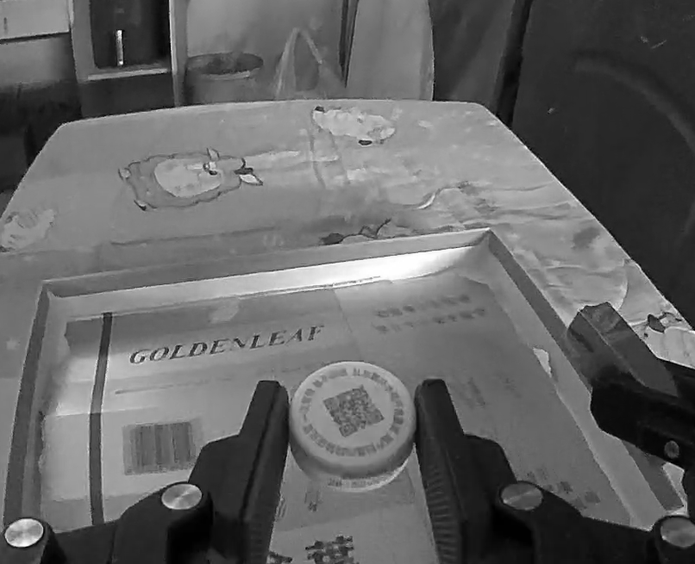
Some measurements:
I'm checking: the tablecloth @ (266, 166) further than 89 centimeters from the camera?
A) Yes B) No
B

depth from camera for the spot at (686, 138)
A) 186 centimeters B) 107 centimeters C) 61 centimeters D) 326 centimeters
C

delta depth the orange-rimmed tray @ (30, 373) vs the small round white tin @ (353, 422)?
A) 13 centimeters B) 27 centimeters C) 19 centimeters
A

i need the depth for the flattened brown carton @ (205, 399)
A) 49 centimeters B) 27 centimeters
B

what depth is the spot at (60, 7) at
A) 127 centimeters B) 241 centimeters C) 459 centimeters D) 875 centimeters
A

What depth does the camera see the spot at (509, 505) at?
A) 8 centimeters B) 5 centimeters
A

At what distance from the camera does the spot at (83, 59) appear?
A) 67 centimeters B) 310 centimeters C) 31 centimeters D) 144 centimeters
D

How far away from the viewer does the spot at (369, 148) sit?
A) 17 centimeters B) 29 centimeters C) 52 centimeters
C

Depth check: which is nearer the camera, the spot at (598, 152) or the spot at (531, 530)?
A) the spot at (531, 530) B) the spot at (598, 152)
A

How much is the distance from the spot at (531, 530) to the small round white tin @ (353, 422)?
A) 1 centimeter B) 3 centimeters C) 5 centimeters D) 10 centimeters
C

